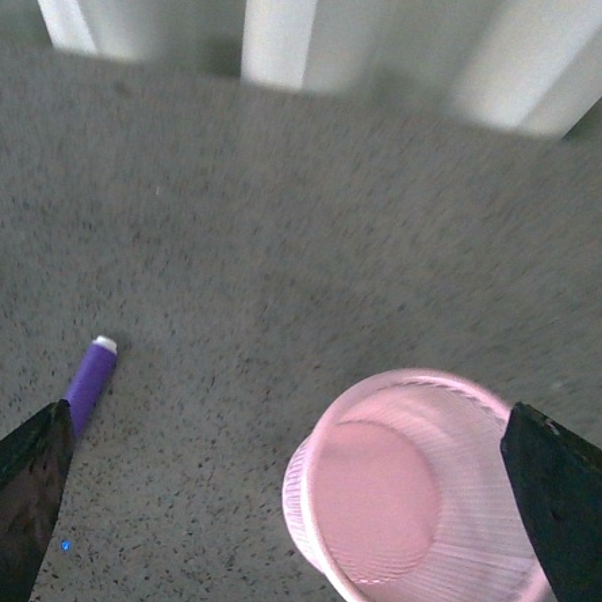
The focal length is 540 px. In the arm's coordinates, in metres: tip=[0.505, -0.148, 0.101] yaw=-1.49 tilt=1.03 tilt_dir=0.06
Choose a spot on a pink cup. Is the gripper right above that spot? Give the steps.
Pink cup: pixel (399, 502)
Going straight down, the gripper lands at: (228, 540)
Gap right in the image ≈ 0.088 m
Gap up in the image ≈ 0.019 m
Image right, in the arm's axes = (cos(yaw), sin(yaw)) = (cos(-1.49), sin(-1.49)) = (0.081, -0.997)
Image up, in the arm's axes = (-sin(yaw), cos(yaw)) = (0.997, 0.081)
Move = gap right × image right + gap up × image up = 0.088 × (0.081, -0.997) + 0.019 × (0.997, 0.081) = (0.026, -0.086) m
Goal = tip + move = (0.505, -0.148) + (0.026, -0.086) = (0.531, -0.234) m
Length of the move = √(0.026² + (-0.086)²) = 0.090 m
Lined up (within 0.02 m)? 0.090 ≥ 0.02, so no
